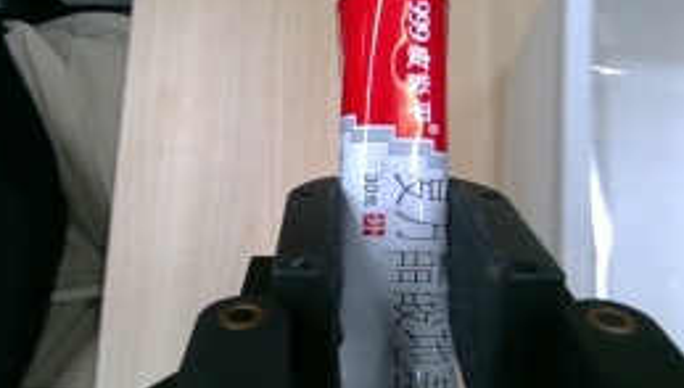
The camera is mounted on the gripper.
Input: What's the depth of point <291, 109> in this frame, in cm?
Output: Roughly 28.8 cm.
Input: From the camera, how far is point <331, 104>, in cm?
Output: Roughly 28.8 cm.
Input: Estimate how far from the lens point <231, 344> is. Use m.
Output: Roughly 0.062 m.
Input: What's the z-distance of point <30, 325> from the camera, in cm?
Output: Roughly 34.3 cm.
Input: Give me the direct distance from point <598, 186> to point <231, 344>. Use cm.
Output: Roughly 25.1 cm.
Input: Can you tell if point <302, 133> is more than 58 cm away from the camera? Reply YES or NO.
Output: NO.
